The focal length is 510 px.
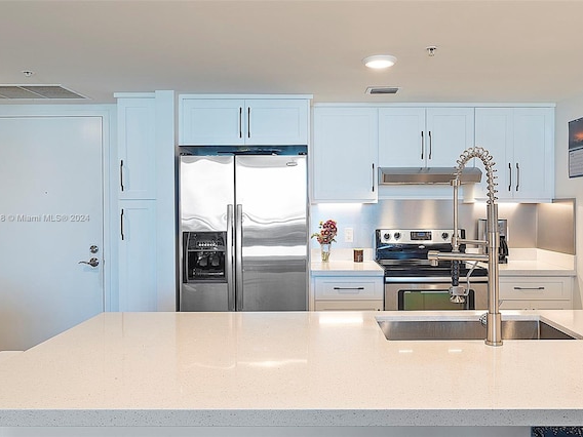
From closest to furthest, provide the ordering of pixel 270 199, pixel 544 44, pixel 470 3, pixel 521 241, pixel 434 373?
pixel 434 373, pixel 470 3, pixel 544 44, pixel 270 199, pixel 521 241

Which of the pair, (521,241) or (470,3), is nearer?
(470,3)

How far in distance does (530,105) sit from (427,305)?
71.1 inches

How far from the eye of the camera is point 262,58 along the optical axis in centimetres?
280

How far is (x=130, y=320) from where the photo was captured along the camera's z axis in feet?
6.76

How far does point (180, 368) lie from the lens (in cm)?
144

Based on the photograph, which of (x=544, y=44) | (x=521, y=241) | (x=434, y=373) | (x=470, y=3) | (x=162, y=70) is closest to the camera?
(x=434, y=373)

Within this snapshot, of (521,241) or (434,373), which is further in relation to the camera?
(521,241)

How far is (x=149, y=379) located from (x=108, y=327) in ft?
2.15

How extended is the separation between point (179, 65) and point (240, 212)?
109cm

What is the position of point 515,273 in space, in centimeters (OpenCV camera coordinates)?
(166, 41, 379)

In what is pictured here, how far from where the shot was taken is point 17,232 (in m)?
4.15

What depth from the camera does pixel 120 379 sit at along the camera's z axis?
4.49 feet

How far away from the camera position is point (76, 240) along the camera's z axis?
416cm

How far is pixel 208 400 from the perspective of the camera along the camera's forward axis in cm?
122

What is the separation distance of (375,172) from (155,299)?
76.3 inches

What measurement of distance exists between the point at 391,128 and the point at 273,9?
2131mm

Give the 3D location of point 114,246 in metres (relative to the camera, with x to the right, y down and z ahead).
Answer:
(-1.45, 0.23, 4.15)

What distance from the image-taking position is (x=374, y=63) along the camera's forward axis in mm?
2796

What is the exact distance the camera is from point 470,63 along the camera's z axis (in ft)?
9.45

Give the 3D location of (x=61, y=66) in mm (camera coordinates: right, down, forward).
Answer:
(-1330, -880, 2930)

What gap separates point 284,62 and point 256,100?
0.88 metres

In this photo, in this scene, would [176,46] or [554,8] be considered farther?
[176,46]
